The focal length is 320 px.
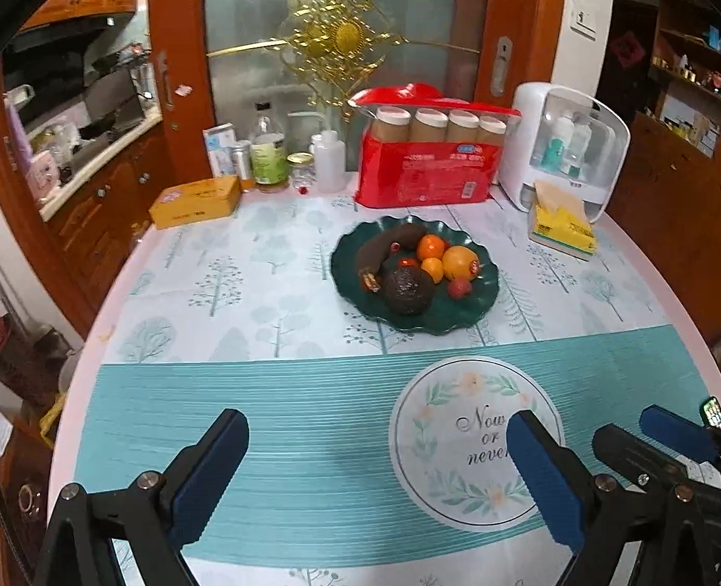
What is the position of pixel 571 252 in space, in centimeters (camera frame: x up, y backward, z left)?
(8.7, -52.2, -40.4)

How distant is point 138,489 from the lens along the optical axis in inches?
2.29

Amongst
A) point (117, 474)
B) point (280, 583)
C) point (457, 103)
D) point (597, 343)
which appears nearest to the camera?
point (280, 583)

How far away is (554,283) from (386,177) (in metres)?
0.34

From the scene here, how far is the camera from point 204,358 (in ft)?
1.18

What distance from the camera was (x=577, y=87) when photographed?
554 millimetres

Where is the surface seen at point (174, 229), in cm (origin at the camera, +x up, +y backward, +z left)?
(13.6, -56.8, 37.8)

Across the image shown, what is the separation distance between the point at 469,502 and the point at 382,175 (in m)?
0.50

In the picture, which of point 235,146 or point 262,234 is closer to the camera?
point 262,234

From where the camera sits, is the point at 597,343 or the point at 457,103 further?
the point at 457,103

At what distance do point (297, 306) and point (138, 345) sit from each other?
0.787ft

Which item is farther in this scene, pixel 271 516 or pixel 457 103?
pixel 457 103

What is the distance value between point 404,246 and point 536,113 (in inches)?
15.33

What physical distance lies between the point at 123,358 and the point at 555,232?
2.429 feet

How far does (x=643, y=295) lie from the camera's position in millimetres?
458

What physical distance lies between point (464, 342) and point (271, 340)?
0.787 feet

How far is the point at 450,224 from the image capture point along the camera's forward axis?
0.57m

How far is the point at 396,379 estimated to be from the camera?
346mm

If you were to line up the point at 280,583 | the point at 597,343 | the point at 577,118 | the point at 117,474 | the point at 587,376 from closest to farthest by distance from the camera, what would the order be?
the point at 280,583, the point at 117,474, the point at 587,376, the point at 597,343, the point at 577,118

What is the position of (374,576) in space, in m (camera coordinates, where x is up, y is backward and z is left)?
(-0.244, -0.199, -0.009)

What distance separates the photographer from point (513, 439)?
9.5 cm

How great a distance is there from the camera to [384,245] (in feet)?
1.40

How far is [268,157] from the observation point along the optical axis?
1.931 ft
